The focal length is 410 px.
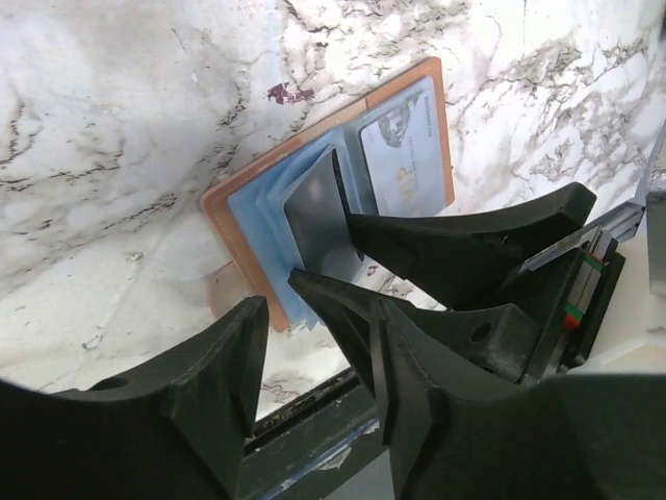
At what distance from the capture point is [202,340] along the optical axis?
100 mm

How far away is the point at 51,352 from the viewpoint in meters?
0.174

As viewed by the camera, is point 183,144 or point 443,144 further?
point 443,144

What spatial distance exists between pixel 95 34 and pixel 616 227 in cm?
69.1

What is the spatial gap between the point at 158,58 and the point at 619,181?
1.929 feet

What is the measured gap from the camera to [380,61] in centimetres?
21.6

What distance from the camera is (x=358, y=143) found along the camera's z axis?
223 millimetres

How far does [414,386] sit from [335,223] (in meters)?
0.150

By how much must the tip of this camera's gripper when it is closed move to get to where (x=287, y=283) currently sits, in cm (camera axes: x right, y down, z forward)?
(-2.0, -0.3, 7.7)

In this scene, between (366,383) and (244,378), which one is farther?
(366,383)

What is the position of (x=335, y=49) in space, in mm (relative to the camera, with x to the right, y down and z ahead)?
(0, -99, 196)

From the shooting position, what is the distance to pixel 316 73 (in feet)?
0.642

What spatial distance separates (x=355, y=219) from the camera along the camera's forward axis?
0.227 metres

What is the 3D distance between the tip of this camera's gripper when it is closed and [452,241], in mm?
78

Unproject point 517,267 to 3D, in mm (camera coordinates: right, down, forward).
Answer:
(80, 5, 178)

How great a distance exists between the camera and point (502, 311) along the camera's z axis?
0.411 ft

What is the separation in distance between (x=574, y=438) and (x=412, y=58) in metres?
0.233

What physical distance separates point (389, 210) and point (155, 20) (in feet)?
0.517

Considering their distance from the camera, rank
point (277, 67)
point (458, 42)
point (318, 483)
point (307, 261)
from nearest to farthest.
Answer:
point (277, 67)
point (307, 261)
point (458, 42)
point (318, 483)

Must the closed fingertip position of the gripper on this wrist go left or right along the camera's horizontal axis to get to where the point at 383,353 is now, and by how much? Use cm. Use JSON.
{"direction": "right", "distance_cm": 2.1}

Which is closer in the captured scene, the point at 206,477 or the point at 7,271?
the point at 206,477

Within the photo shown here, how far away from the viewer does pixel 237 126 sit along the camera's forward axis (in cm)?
18.3

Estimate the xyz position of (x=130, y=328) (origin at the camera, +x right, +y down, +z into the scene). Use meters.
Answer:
(-0.098, 0.035, 0.192)

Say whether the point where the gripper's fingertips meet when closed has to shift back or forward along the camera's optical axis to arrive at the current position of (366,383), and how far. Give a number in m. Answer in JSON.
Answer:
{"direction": "forward", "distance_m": 0.050}

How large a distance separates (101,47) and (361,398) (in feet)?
1.020

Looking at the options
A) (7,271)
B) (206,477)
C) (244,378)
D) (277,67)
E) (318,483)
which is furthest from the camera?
(318,483)

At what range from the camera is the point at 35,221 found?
0.150 m
